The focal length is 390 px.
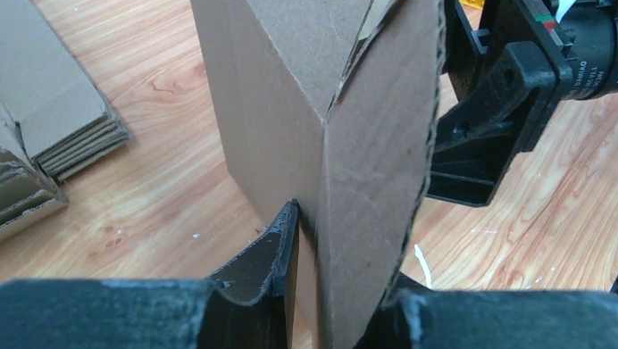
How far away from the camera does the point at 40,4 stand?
366 millimetres

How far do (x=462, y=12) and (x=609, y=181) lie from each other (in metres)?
0.23

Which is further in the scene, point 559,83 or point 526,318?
point 559,83

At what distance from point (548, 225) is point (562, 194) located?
3.7 cm

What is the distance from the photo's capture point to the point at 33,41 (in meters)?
0.30

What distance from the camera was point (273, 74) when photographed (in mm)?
122

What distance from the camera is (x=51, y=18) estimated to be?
35.8 centimetres

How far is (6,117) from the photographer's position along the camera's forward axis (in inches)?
10.82

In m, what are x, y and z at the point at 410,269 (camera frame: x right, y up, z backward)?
(0.072, -0.067, -0.274)

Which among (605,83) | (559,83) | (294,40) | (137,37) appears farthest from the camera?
(137,37)

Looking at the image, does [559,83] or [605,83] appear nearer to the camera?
[559,83]

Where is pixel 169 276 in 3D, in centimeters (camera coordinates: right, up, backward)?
(-9.1, -6.6, -25.3)

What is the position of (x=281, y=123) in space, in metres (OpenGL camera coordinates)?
(-0.009, 0.017, -0.129)

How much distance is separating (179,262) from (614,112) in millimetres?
431

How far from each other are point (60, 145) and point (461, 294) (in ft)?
0.91

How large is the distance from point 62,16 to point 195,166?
216mm

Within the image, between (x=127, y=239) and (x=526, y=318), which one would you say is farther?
(x=127, y=239)

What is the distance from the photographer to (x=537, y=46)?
5.81 inches

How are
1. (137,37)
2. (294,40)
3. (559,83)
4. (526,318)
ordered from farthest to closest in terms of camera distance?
1. (137,37)
2. (559,83)
3. (294,40)
4. (526,318)

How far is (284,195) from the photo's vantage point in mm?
156

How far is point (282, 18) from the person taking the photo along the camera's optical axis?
11.2 cm

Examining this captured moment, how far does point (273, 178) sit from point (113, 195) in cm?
17.1

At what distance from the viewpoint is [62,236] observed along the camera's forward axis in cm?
25.8
